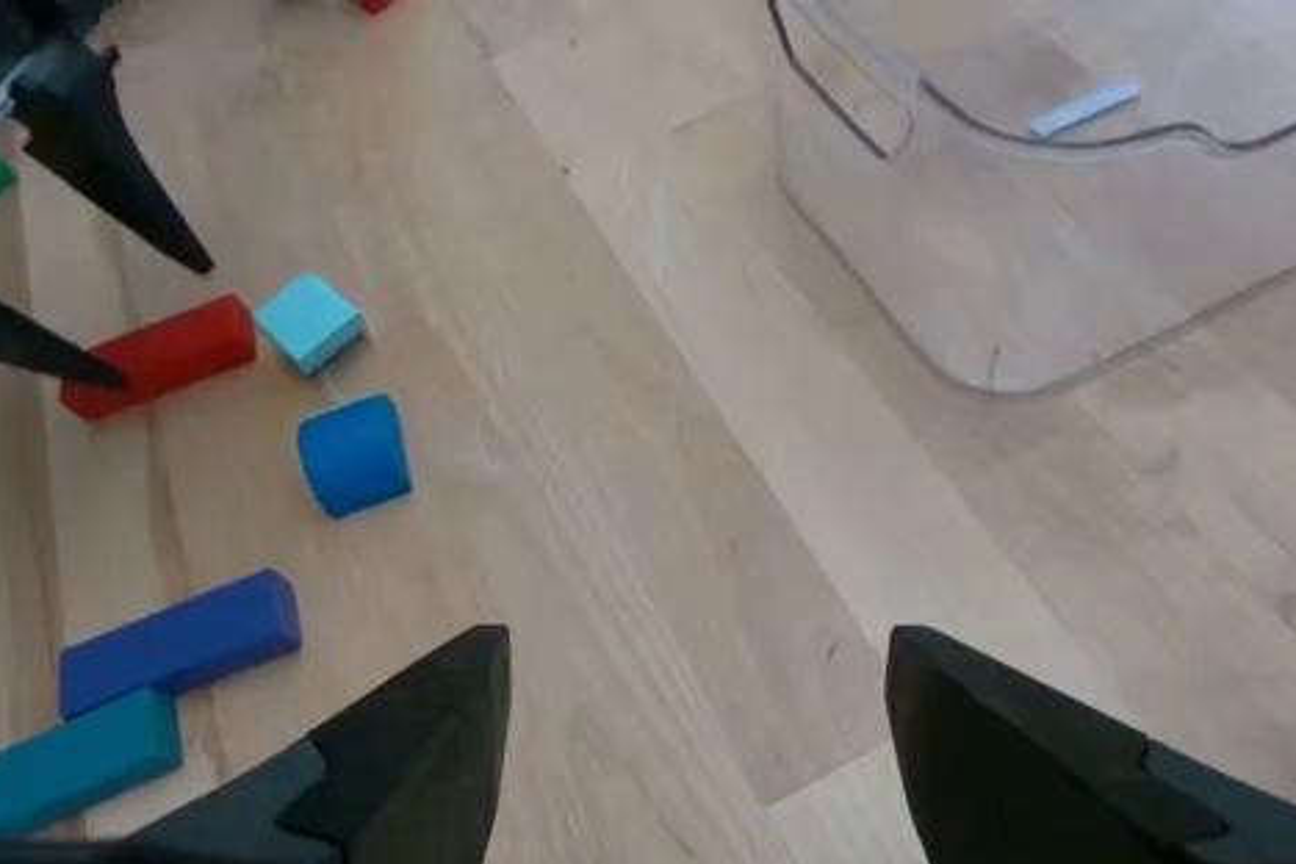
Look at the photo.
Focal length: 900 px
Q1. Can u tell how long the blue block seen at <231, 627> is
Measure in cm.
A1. Around 7.7 centimetres long.

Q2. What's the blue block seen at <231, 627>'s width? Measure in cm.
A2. About 2.7 centimetres, judging by the image.

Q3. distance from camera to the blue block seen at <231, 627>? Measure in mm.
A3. Depth: 282 millimetres.

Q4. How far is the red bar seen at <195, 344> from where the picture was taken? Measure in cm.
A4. Maybe 34.3 centimetres.

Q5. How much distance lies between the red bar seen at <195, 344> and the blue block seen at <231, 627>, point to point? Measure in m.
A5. Just about 0.124 metres.

